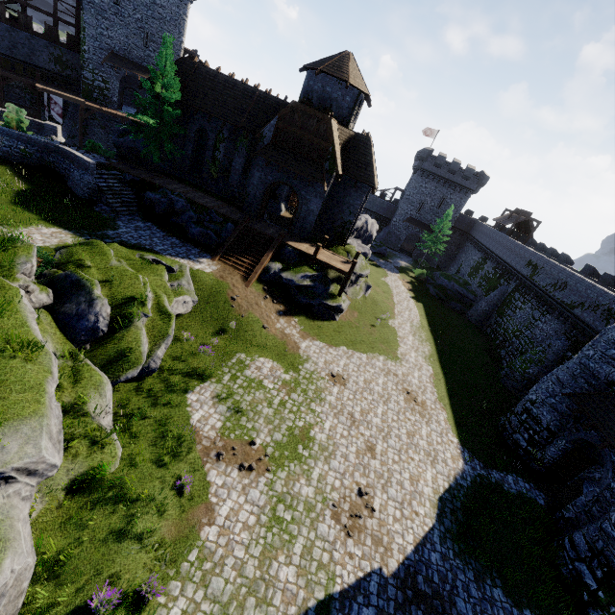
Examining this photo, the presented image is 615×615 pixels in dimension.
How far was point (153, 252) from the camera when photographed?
1917 cm

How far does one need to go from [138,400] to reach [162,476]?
3651 mm

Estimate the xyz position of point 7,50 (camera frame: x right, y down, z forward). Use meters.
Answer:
(-31.46, -26.93, 32.22)

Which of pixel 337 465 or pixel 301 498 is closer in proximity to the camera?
pixel 301 498

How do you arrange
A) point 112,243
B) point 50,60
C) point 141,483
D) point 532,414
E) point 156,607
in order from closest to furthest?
point 156,607 → point 141,483 → point 112,243 → point 532,414 → point 50,60

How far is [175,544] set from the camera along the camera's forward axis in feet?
30.1

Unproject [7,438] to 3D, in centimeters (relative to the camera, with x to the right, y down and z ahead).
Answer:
(-699, 305, 716)

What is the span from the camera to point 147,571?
836 centimetres

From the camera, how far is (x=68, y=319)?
39.4ft

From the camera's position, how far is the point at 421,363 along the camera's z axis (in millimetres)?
24250

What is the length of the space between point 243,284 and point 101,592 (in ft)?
51.5

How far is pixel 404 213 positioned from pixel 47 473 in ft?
190

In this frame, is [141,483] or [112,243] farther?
[112,243]

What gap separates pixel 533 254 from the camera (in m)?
33.8

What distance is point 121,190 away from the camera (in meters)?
22.8

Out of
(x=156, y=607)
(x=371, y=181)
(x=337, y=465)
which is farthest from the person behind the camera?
(x=371, y=181)

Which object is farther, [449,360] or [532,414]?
[449,360]

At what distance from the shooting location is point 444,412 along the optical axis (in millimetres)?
19969

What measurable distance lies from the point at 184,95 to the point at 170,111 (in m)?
2.75

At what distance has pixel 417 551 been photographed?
11789mm

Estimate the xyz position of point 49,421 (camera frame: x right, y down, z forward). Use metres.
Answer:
(-6.78, 2.99, 8.08)

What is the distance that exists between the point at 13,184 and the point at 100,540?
2215 centimetres

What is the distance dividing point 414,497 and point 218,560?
8.73 metres
